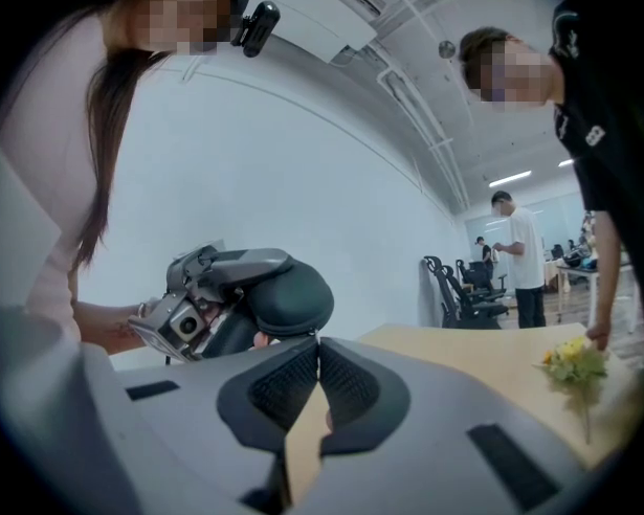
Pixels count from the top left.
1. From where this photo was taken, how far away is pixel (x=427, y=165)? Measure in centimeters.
roughly 260.1 cm
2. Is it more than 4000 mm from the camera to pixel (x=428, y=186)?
no
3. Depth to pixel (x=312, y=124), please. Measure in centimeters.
roughly 83.0 cm
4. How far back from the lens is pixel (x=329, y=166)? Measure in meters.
roughly 0.845 m
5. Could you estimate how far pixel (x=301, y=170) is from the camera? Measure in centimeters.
roughly 71.8 cm
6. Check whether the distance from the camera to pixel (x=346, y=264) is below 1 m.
yes
